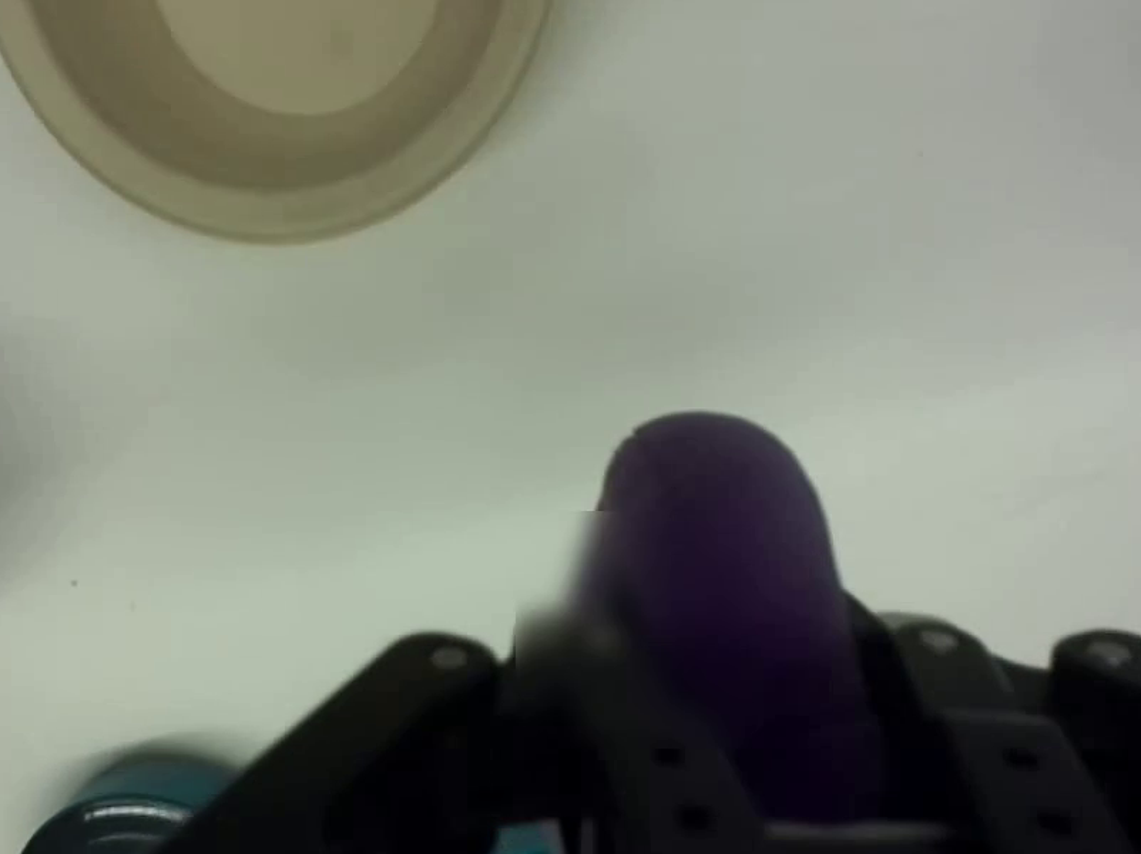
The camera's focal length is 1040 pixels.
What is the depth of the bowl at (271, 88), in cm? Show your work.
True size: about 13.0 cm
Edges: (27, 96), (509, 96)
Size in the image = 509 - 27 = 482 px
Distance = focal length * true size / size in the image = 1040 * 13.0 / 482 = 28.0 cm
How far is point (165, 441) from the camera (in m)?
0.345
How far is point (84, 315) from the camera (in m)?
0.336
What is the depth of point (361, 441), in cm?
33.8
